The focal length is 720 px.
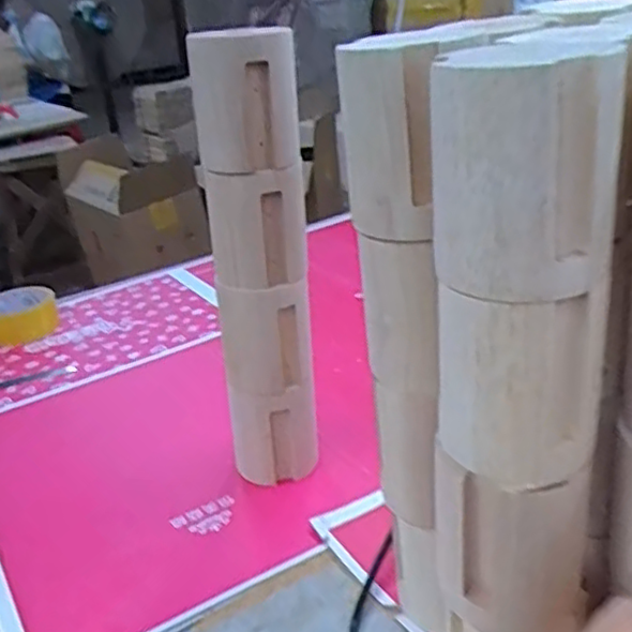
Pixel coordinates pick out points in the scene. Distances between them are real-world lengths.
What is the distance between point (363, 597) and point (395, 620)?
0.095 ft

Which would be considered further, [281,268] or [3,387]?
[3,387]

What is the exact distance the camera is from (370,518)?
2.049ft

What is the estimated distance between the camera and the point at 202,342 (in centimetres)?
98.2

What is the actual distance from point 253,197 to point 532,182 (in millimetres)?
315

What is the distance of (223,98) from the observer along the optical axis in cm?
54.6

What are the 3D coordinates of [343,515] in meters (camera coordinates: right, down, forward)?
(0.023, 0.170, 0.620)

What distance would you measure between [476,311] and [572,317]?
0.04m

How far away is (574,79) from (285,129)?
0.31 metres

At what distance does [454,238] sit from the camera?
0.33 metres

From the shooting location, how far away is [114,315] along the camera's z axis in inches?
43.65

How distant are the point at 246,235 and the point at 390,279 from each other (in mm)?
203

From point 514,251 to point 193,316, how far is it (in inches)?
31.68

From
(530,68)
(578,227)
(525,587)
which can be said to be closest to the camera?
(530,68)

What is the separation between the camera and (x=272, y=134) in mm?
559

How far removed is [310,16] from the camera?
7.071ft

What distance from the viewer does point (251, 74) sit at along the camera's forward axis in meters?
0.54

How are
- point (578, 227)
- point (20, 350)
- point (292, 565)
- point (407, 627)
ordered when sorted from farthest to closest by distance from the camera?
point (20, 350) > point (292, 565) > point (407, 627) > point (578, 227)

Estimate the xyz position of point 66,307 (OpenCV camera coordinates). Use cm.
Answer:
(-39.8, -1.3, 115.0)

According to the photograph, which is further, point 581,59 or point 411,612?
point 411,612

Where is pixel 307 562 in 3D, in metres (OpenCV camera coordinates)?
(-0.007, 0.199, 0.588)

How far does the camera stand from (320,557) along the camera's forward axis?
59.2 centimetres
